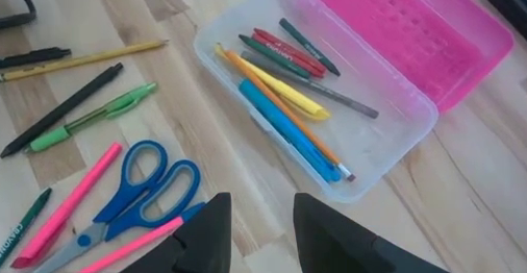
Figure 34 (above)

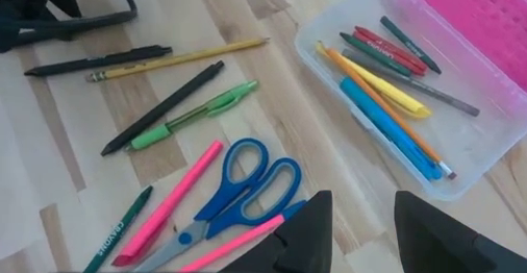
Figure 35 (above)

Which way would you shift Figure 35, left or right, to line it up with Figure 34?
left
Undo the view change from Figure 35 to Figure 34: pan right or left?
left
